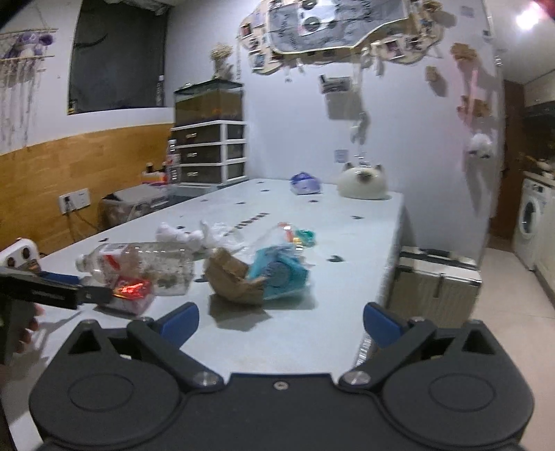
Point to the metal-trimmed case, then give the depth in inches. (437, 284), 31 inches
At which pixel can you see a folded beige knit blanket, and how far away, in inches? I can't spot any folded beige knit blanket.
